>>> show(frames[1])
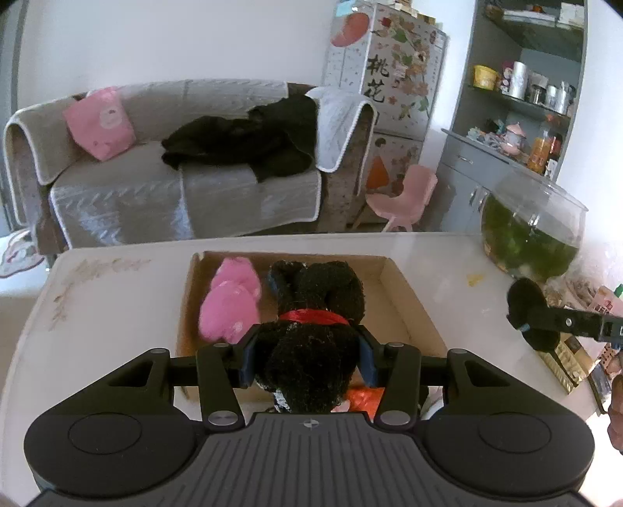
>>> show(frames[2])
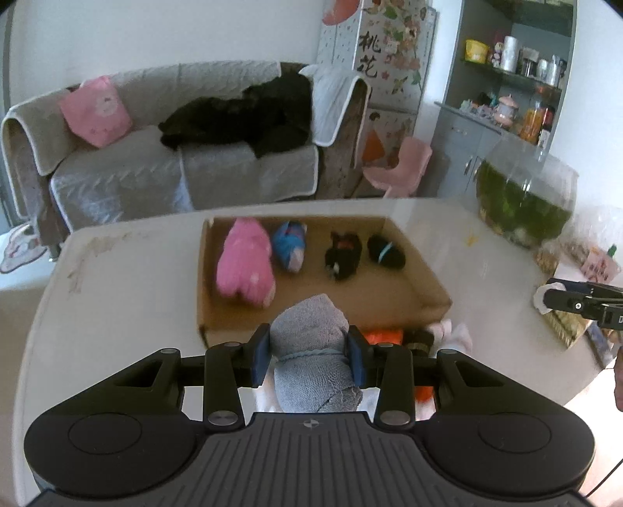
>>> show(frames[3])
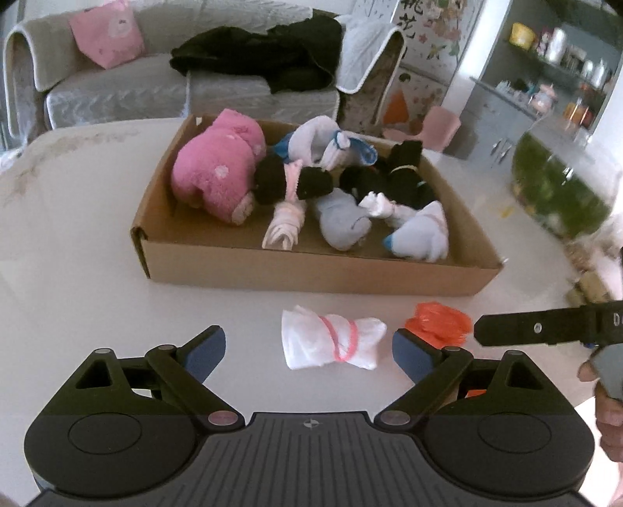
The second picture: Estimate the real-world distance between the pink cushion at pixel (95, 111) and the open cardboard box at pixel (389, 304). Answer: 150.1 cm
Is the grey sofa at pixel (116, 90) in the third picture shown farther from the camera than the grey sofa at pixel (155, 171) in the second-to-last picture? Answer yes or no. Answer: no
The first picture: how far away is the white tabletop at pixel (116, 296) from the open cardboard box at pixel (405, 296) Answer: 46.2 cm
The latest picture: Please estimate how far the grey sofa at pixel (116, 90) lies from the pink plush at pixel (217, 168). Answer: 98.9 cm
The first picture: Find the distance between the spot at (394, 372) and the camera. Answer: 8.3 cm
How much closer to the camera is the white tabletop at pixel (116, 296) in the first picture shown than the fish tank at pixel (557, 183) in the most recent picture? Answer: 7.2 cm
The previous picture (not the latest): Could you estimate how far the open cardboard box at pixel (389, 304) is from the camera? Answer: 42.4 cm
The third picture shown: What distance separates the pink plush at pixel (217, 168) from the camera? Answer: 21.4 cm
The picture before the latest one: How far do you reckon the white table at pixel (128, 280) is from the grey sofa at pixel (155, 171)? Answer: 78.7 cm
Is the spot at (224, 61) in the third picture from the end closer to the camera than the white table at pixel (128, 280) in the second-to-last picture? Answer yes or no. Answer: no
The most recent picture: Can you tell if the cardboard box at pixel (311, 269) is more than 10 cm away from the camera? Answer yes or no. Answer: yes
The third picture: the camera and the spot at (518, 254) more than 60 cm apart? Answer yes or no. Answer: no
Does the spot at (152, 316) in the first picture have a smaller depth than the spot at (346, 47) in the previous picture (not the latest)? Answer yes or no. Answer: yes
